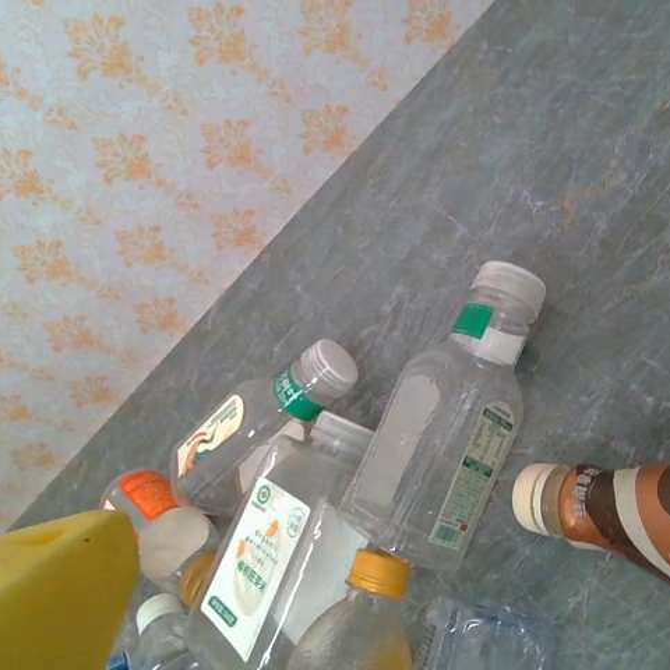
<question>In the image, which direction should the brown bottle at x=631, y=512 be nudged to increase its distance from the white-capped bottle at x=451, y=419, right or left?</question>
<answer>right</answer>
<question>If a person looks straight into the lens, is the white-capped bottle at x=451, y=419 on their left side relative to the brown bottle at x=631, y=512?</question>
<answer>no</answer>
